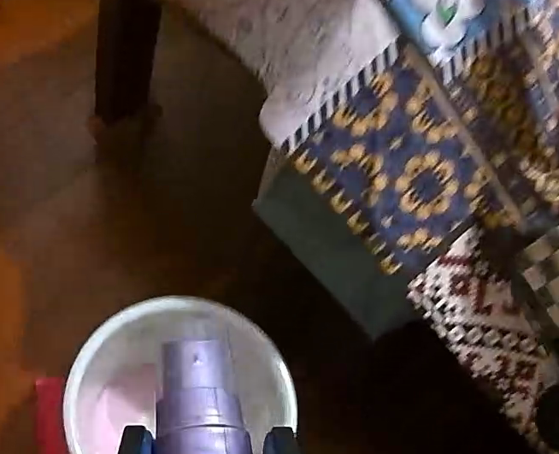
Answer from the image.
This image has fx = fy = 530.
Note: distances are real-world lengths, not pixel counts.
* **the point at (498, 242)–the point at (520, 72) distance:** 0.111 meters
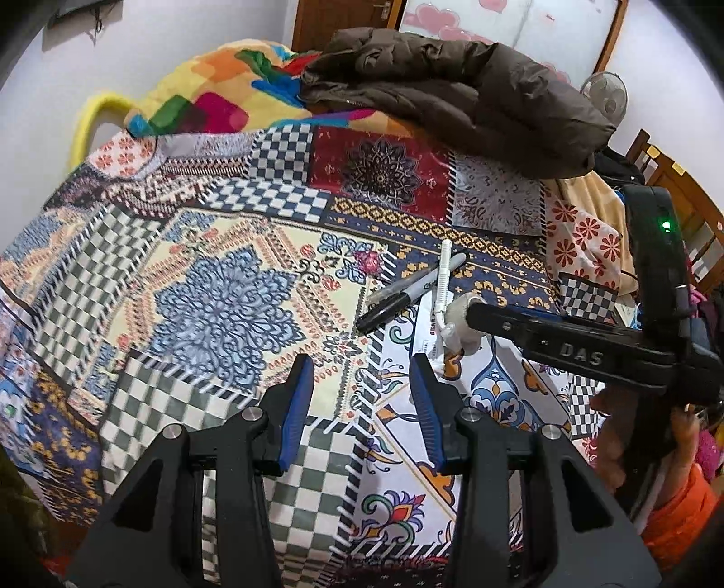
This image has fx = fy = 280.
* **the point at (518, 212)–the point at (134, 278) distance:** 0.488 meters
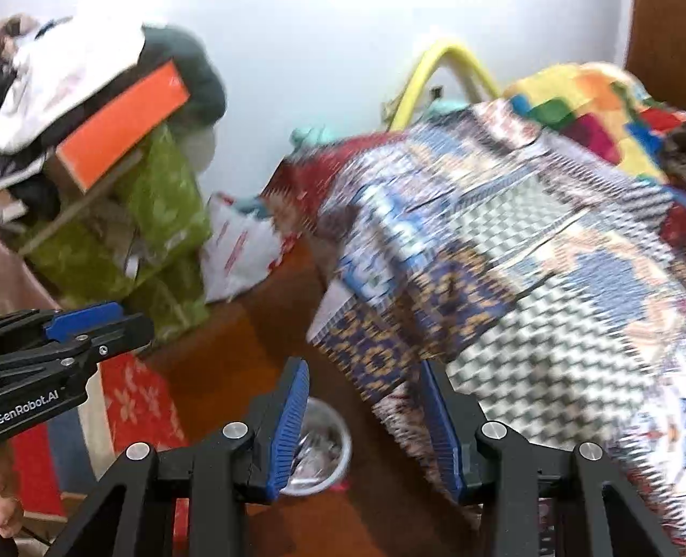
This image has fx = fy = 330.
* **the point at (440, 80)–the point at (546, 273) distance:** 1.221 meters
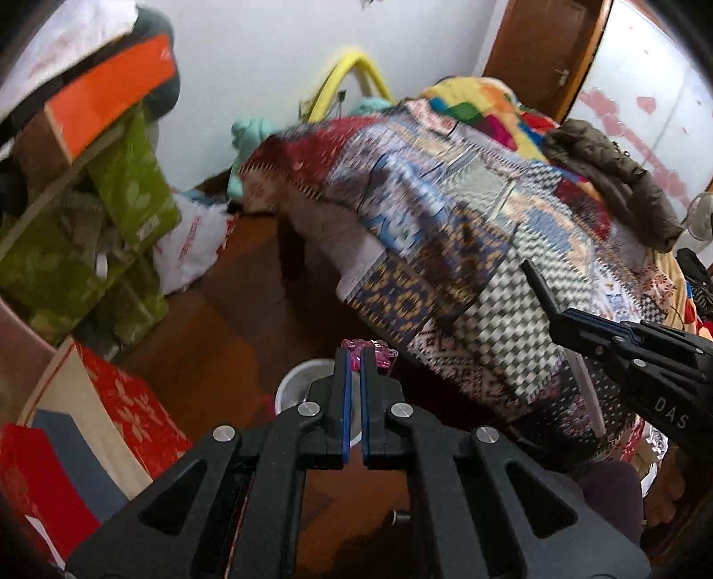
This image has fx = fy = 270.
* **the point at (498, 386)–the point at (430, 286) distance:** 0.202 meters
